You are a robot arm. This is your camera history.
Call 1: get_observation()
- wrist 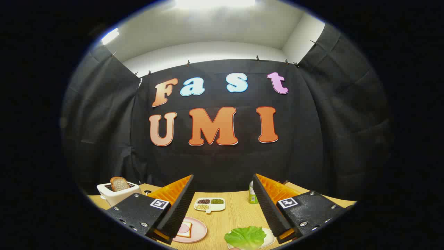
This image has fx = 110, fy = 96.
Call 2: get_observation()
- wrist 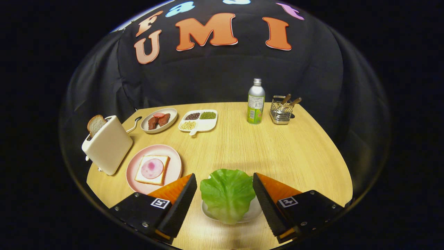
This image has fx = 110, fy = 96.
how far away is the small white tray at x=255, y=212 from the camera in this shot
0.172 metres.

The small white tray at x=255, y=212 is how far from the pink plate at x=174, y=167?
0.249 metres.

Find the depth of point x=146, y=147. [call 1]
0.862 metres.

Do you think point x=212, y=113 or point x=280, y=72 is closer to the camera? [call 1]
Point x=212, y=113.

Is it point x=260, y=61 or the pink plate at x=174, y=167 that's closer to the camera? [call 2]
The pink plate at x=174, y=167.

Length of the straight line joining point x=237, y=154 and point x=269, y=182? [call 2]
0.221 metres.

